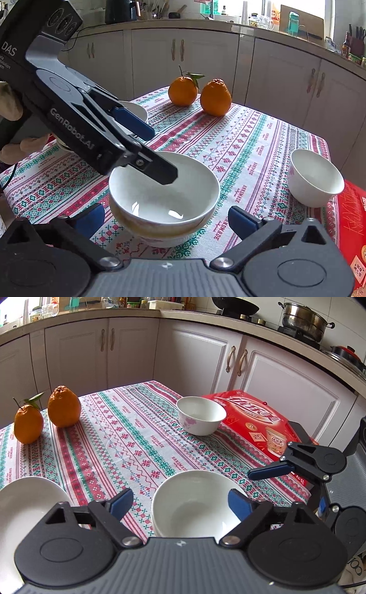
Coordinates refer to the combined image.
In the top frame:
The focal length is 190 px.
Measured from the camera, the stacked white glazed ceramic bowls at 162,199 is 199 millimeters away.
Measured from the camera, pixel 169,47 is 1125 millimeters away.
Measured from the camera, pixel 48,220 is 198 millimeters away.
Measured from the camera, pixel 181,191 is 202 millimeters away.
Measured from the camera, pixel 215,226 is 226 millimeters away.
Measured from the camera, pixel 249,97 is 1067 millimeters away.
